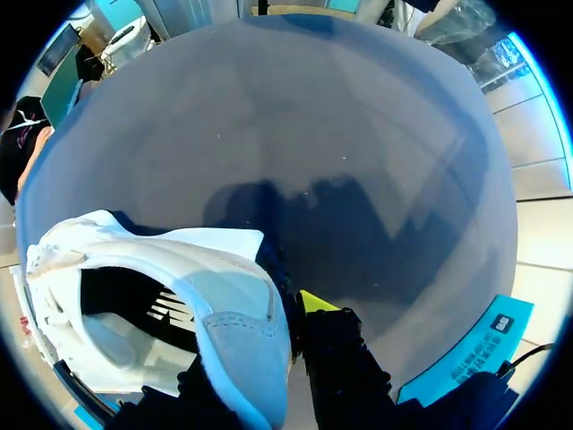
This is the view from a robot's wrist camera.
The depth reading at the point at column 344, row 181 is 165 mm.
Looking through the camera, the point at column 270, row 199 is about 159 mm away.
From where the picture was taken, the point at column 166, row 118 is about 150 mm away.
